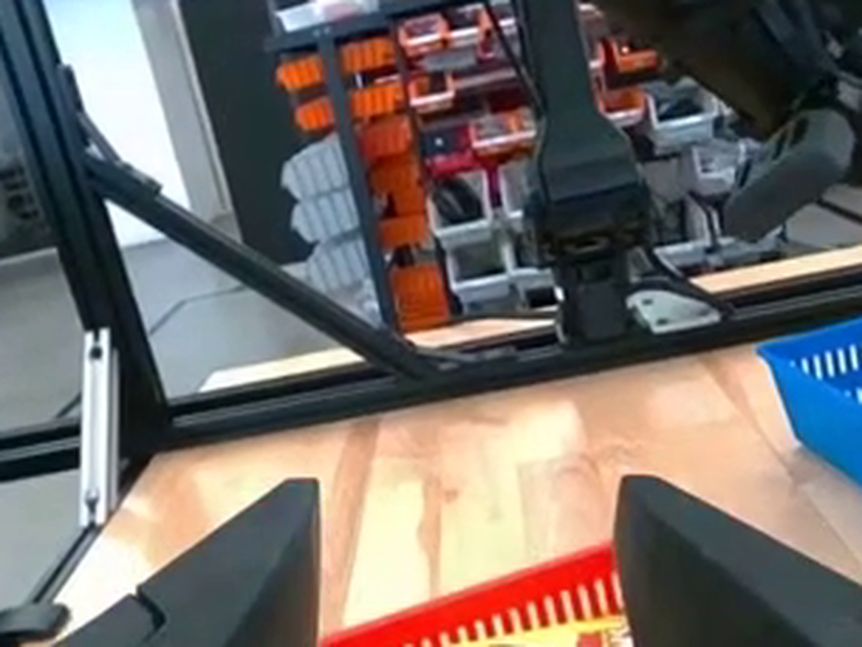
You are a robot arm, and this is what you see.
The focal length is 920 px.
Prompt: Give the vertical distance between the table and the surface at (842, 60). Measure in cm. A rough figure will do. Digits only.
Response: 20

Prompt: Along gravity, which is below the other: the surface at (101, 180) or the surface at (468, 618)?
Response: surface at (468, 618)

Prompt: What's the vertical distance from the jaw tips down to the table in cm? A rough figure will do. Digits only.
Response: 21

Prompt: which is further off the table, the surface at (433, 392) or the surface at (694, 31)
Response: surface at (694, 31)

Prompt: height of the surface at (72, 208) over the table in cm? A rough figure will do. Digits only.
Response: 19

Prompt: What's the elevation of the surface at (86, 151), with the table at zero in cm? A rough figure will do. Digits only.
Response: 23

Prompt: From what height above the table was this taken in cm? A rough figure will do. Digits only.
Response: 27

